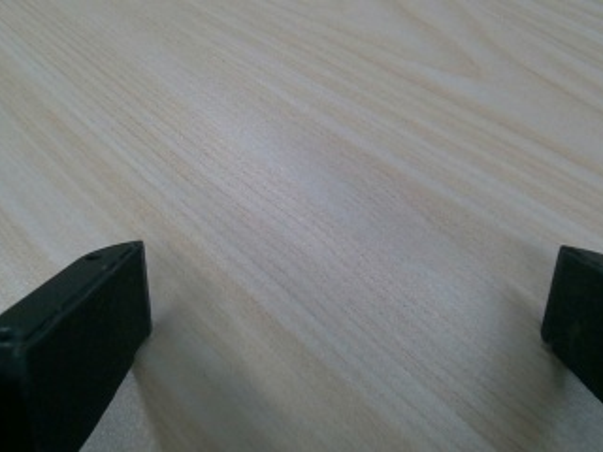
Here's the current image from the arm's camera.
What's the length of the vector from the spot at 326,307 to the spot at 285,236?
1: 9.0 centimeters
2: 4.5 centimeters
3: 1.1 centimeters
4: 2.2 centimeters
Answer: 4
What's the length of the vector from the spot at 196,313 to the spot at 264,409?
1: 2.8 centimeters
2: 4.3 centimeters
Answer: 1
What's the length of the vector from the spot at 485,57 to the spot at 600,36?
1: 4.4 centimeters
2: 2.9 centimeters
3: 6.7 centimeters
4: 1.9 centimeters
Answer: 1
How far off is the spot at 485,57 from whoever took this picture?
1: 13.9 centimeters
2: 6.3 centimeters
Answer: 1
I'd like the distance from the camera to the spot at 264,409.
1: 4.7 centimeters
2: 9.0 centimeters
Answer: 2
